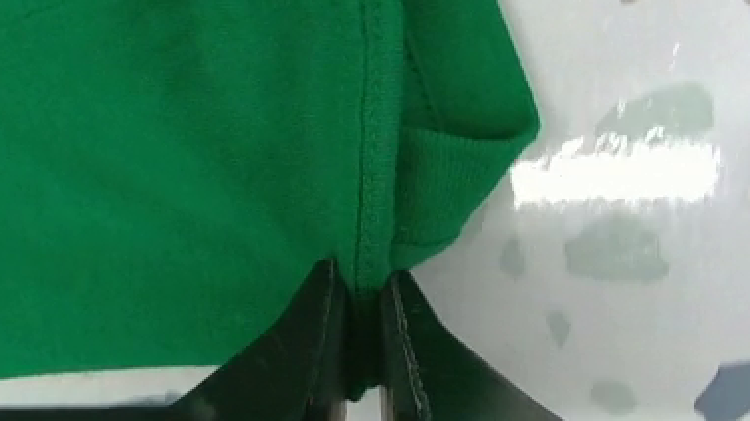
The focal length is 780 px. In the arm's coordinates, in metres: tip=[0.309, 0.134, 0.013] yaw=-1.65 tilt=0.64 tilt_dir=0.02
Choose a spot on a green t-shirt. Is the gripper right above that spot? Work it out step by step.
Green t-shirt: pixel (18, 34)
Where the gripper would land: (363, 280)
Error right in the image ≈ -0.062 m
Error up in the image ≈ 0.046 m
Image right, in the arm's axes = (cos(yaw), sin(yaw)) = (cos(-1.65), sin(-1.65)) = (-0.079, -0.997)
Image up, in the arm's axes = (-sin(yaw), cos(yaw)) = (0.997, -0.079)
Move = error right · image right + error up · image up = -0.062 · (-0.079, -0.997) + 0.046 · (0.997, -0.079) = (0.051, 0.058) m
New position = tip + move = (0.309, 0.134) + (0.051, 0.058) = (0.360, 0.192) m
Length of the move = √(0.051² + 0.058²) = 0.077 m
Lined up (within 0.02 m)? 0.077 ≥ 0.02, so no
